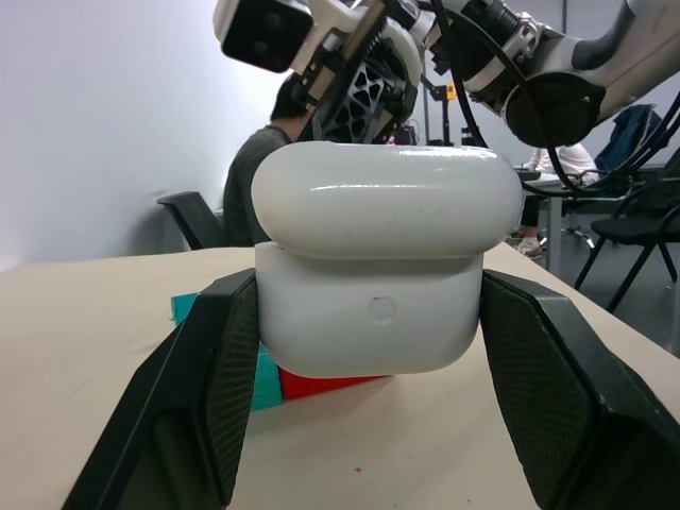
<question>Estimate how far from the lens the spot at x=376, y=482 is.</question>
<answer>I'd say 19.1 cm.</answer>
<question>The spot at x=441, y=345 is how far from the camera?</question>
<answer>Somewhere near 8.9 cm.</answer>
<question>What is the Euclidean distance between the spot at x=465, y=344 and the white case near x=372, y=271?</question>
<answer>The distance is about 2.7 cm.</answer>
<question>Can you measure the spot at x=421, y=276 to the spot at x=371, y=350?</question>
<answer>1.9 cm</answer>
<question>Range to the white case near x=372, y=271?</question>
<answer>Around 8.7 cm.</answer>
